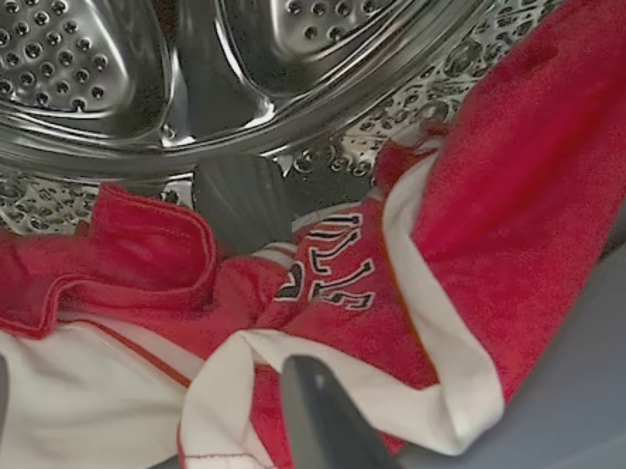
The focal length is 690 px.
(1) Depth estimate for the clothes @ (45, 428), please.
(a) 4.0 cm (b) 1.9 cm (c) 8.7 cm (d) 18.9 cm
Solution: d
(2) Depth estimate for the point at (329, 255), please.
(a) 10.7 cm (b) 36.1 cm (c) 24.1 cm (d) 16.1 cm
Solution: c
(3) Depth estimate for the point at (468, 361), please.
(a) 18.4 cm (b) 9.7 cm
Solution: a
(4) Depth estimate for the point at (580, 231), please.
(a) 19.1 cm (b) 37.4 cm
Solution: a
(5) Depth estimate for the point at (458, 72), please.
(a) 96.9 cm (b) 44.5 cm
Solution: b
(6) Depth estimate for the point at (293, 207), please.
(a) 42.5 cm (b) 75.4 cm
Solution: a
